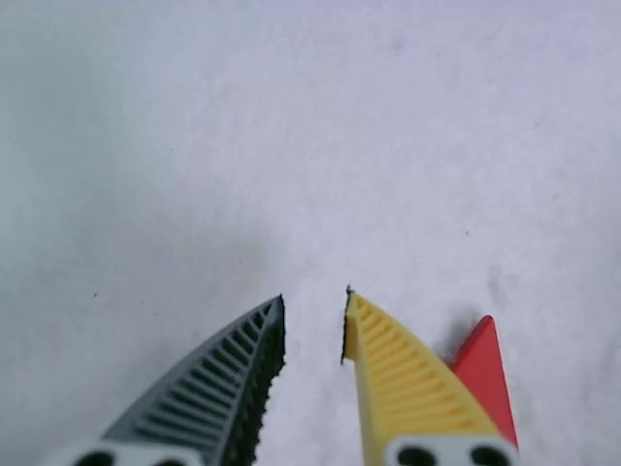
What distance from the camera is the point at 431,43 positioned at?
0.194m

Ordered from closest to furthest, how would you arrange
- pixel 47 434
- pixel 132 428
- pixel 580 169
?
pixel 132 428 < pixel 47 434 < pixel 580 169

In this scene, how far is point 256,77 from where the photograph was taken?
0.188 m

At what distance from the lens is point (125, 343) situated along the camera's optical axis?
0.534 feet

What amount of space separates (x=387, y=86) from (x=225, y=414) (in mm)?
151

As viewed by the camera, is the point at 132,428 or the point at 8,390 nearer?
the point at 132,428

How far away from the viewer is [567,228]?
6.92 inches

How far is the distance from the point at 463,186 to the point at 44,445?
184 mm

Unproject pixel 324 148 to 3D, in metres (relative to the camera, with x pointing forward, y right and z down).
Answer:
(0.182, 0.006, -0.035)

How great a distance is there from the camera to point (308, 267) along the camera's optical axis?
0.170 m

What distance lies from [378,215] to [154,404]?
0.115 meters

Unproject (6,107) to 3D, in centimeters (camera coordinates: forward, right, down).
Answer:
(18.3, -12.7, -5.3)

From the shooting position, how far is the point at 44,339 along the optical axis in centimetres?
16.2

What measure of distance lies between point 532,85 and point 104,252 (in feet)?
0.625

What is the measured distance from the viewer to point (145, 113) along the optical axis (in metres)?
0.184

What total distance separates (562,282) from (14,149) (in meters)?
0.225

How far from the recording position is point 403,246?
0.567 feet

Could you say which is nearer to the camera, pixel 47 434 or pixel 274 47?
pixel 47 434

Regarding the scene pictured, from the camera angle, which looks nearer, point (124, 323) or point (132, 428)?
point (132, 428)

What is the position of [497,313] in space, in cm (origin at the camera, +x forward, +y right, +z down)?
(16.8, 7.1, 3.0)

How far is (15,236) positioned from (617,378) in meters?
0.235

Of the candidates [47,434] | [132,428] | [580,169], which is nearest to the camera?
[132,428]

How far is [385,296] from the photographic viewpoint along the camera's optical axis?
6.63 inches
